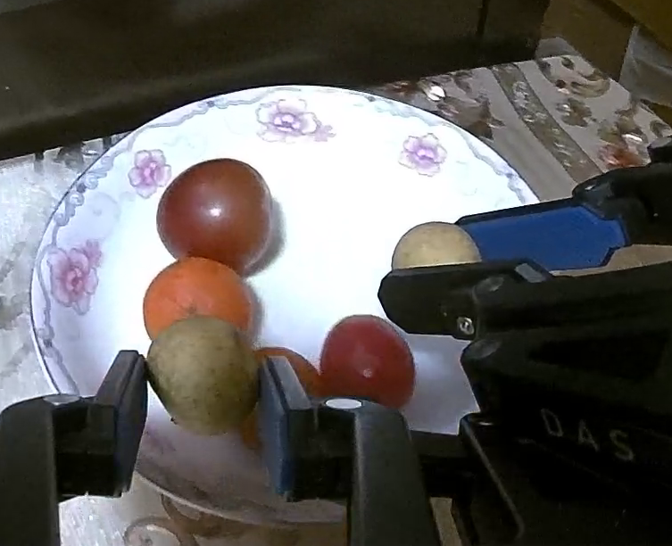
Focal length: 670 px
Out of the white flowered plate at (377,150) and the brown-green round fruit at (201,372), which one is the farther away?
the white flowered plate
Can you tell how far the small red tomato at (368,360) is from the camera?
approx. 19.7 cm
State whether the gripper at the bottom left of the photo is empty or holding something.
Holding something
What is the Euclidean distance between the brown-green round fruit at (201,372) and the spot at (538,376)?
approx. 7.3 cm
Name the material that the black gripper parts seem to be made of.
Plastic
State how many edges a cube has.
12 edges
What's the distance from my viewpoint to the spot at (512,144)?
approx. 31.2 cm
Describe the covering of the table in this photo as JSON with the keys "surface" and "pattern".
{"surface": "tablecloth", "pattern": "floral"}
